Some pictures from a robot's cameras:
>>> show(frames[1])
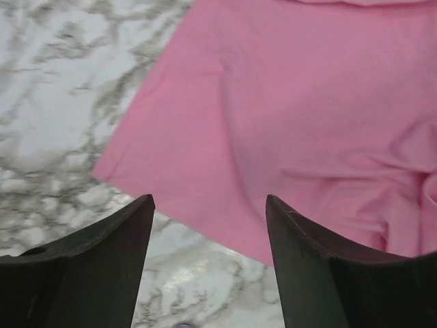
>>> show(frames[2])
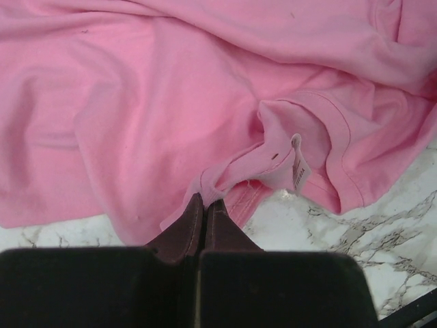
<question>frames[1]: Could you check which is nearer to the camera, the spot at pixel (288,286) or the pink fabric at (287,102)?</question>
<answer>spot at pixel (288,286)</answer>
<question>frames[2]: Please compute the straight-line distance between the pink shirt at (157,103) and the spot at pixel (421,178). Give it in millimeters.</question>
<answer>240</answer>
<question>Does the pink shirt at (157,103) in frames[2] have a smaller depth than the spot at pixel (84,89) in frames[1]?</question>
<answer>Yep.</answer>
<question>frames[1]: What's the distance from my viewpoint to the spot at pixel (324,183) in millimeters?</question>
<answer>310</answer>
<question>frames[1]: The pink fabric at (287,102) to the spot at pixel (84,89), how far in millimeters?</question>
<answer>236</answer>
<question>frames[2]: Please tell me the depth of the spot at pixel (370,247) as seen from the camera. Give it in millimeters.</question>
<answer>241</answer>
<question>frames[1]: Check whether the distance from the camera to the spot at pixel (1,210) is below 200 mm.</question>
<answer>Nope.</answer>
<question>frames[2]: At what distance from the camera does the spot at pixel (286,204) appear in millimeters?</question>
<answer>235</answer>
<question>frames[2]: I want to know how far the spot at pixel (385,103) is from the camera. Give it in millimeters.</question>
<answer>222</answer>
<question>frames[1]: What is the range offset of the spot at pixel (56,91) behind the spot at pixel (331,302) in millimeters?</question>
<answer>248</answer>
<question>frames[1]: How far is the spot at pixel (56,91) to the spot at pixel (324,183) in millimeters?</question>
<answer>332</answer>
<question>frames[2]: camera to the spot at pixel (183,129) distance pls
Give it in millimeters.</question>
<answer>209</answer>
